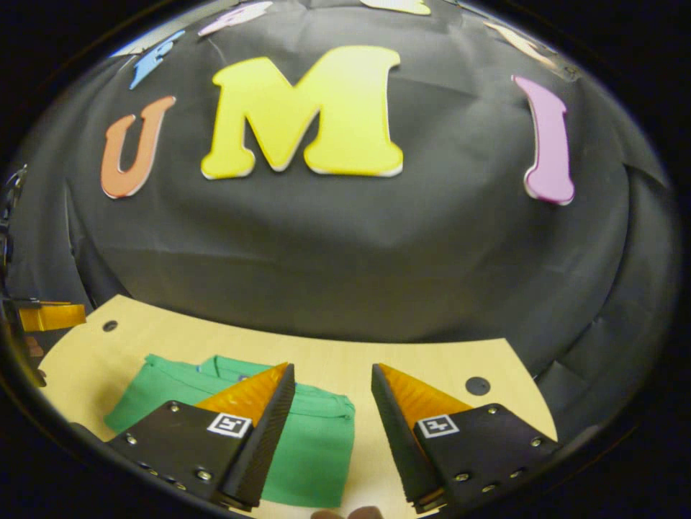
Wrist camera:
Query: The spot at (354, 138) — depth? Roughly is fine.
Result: 321 mm
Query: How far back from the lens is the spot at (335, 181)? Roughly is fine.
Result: 348 mm
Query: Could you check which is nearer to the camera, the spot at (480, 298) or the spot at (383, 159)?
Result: the spot at (383, 159)
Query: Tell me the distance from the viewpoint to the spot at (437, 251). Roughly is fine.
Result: 371 mm
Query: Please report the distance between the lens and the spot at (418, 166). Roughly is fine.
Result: 326 mm
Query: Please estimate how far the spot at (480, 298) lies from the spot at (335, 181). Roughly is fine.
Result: 374 mm
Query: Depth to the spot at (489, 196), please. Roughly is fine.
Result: 325 mm
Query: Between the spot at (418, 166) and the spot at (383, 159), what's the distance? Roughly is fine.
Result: 57 mm
